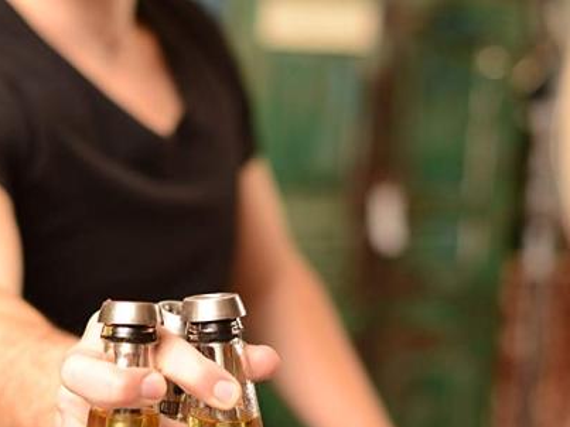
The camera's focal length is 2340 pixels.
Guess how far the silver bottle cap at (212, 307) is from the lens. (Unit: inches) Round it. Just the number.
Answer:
44
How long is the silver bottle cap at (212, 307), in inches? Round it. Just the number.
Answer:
1
